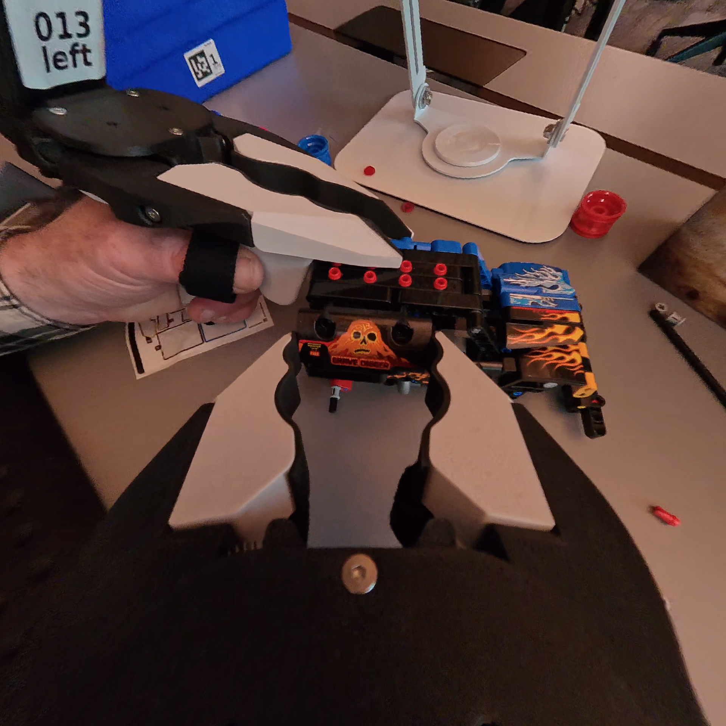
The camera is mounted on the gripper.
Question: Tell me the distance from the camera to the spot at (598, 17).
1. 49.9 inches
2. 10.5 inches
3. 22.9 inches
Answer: 1

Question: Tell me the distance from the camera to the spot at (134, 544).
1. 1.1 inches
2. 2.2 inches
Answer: 2

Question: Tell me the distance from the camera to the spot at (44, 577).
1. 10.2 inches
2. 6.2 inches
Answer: 2

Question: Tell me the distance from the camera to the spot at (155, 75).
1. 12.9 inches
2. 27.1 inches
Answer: 1

